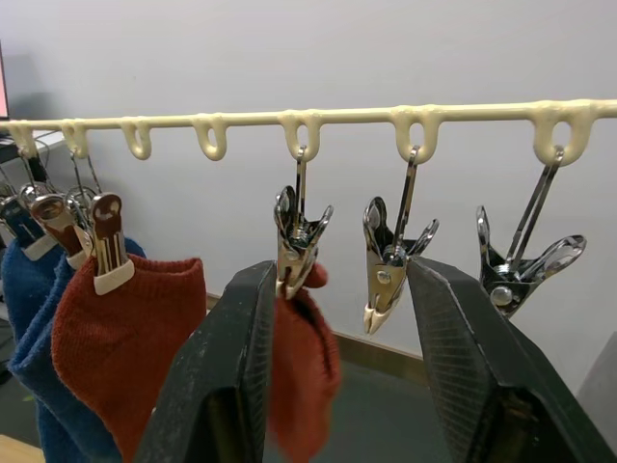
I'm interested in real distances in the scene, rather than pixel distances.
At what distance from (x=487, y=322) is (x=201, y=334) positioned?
53 millimetres

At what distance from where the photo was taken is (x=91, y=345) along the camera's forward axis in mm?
182

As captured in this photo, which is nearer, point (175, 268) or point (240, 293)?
point (240, 293)

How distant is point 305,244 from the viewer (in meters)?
0.147

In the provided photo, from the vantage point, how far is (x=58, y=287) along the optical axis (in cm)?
19.3

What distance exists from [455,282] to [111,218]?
15.4 centimetres

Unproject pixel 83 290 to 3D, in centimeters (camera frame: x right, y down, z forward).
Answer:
(-10.5, 2.9, 17.3)

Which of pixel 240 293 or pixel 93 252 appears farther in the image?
pixel 93 252

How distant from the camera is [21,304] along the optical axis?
0.680 ft

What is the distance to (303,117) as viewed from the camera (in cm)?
13.5

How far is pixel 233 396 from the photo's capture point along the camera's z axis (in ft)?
0.196

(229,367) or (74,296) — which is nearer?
(229,367)

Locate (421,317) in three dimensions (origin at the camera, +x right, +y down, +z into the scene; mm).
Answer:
(29, 23, 95)

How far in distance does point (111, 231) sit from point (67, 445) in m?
0.164

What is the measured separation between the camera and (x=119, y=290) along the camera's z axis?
0.618 feet

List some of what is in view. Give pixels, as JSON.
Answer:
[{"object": "bare clip", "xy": [388, 260]}]

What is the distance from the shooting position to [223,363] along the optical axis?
63mm
